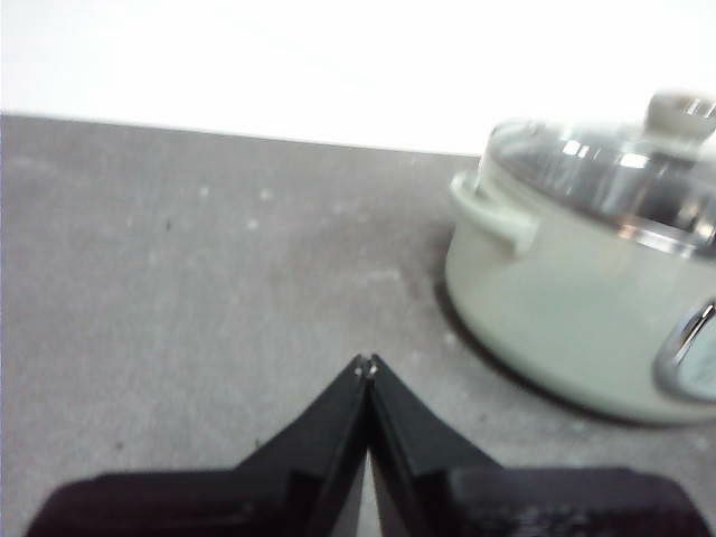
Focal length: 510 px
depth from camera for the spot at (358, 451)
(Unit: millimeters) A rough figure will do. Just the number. 111
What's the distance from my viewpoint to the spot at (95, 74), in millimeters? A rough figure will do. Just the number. 650
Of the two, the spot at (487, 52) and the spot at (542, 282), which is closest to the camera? spot at (542, 282)
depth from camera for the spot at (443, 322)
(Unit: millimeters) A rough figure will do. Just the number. 417
